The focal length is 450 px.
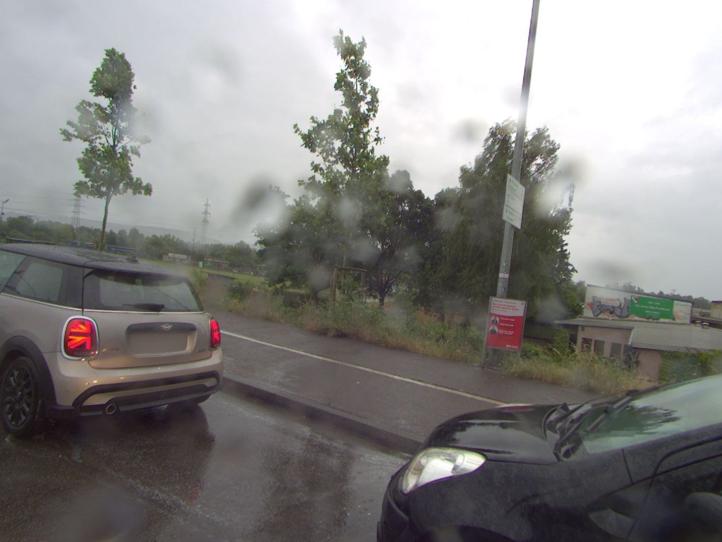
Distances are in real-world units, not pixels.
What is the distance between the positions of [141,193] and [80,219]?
6.48 m

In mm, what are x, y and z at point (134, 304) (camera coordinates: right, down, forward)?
(-1919, 277, 3819)

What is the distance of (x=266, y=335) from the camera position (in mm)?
8734

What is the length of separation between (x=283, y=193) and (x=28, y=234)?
1015 inches

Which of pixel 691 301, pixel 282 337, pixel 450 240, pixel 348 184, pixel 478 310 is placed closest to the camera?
pixel 282 337

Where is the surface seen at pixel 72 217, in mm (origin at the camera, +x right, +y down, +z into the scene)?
(-13531, -2376, 21247)

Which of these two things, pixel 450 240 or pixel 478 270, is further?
pixel 450 240

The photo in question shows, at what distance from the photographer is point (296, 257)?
46.3m

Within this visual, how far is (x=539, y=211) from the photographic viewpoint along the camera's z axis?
33.8 meters

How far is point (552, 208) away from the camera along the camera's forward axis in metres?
34.0

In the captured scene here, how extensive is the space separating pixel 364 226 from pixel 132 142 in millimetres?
11908

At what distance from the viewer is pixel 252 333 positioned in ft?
28.7

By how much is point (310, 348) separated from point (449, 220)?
27.4 metres

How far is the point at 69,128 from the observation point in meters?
16.8

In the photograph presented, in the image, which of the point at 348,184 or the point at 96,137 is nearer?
the point at 348,184

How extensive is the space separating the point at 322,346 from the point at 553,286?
4315 cm

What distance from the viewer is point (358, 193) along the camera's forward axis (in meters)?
10.4

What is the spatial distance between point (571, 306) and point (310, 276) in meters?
30.9

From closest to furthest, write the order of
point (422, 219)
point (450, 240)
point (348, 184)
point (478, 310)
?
point (348, 184), point (478, 310), point (450, 240), point (422, 219)

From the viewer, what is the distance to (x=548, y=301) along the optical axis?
45948 millimetres

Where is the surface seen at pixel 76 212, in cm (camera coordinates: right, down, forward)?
(-1341, -267, 2142)

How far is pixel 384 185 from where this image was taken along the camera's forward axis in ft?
34.1

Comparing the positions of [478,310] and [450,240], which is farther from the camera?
[450,240]
